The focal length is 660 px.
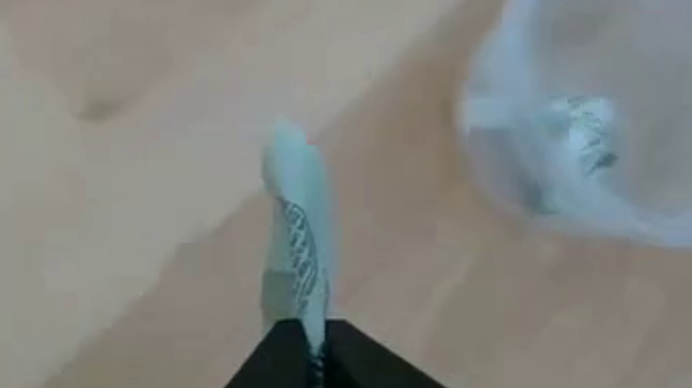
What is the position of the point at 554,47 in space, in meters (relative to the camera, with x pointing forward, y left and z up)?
(0.283, -0.082, 0.058)

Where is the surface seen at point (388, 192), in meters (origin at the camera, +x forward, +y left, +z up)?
(0.229, -0.014, 0.000)

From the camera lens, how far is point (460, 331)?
22.6cm

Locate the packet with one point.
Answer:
[307, 319]

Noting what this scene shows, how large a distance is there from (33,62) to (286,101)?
81mm

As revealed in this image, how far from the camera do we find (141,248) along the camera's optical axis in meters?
0.185

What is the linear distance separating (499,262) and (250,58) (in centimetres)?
11.1

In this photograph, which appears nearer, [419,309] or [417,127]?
[419,309]

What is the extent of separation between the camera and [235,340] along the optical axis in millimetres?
190

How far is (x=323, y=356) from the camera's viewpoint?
0.312 ft

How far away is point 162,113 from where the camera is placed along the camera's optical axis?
0.200 metres

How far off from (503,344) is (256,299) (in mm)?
89

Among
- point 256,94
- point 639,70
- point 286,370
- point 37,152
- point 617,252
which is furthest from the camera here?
point 639,70

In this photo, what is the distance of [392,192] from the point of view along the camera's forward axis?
0.753ft

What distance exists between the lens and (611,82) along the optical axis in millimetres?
292

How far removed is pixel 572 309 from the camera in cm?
24.9

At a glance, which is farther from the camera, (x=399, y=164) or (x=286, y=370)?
(x=399, y=164)

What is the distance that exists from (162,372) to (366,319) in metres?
0.067
